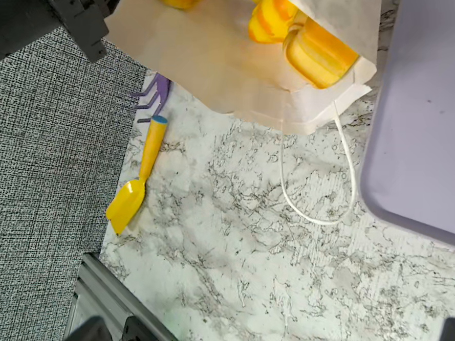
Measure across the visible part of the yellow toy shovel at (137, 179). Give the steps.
True span ~ 19.9 cm
Edge pixels: (113, 229), (167, 119)
Span in pixels = sqrt((167 - 113)**2 + (229 - 119)**2) = 123 px
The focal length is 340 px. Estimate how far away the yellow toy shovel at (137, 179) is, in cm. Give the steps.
Distance from the camera = focal length * true span / span in pixels = 340 * 19.9 / 123 = 55.0 cm
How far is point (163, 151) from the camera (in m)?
0.57
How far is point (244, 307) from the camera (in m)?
0.40
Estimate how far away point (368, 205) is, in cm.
31.8
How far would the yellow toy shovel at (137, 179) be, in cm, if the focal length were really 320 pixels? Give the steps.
Distance from the camera = focal length * true span / span in pixels = 320 * 19.9 / 123 = 51.8 cm
